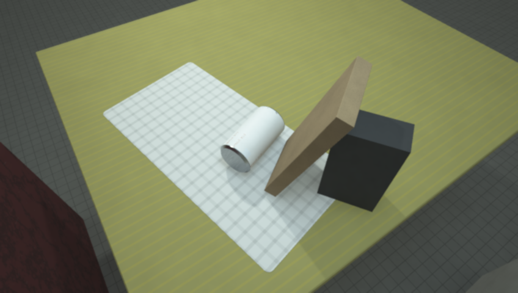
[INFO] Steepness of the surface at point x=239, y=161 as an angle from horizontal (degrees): 90
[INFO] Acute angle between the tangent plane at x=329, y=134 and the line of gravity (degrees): 0
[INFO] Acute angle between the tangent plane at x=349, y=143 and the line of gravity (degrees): 0
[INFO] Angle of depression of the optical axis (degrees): 53
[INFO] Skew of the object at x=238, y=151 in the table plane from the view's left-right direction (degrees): 55
